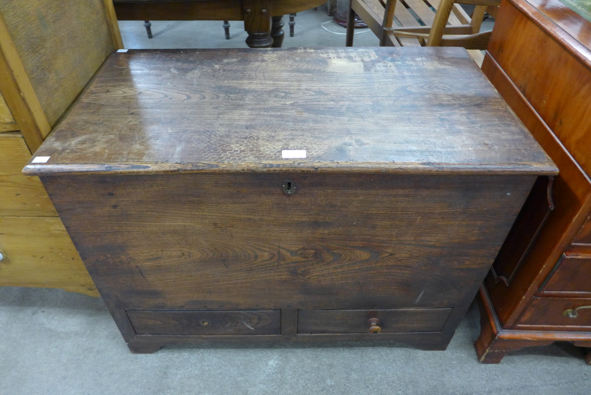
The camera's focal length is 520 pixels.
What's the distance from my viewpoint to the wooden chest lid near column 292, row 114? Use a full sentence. The camera is separated from the wooden chest lid near column 292, row 114 by 1.19m.
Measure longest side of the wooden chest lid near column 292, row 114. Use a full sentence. The real-world length of the wooden chest lid near column 292, row 114 comes to approximately 1.03m.
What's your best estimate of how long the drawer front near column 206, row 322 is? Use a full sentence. From one end to the other, the drawer front near column 206, row 322 is roughly 0.41m.
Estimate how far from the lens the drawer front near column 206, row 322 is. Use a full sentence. The distance between the camera and the drawer front near column 206, row 322 comes out to 1.39m.
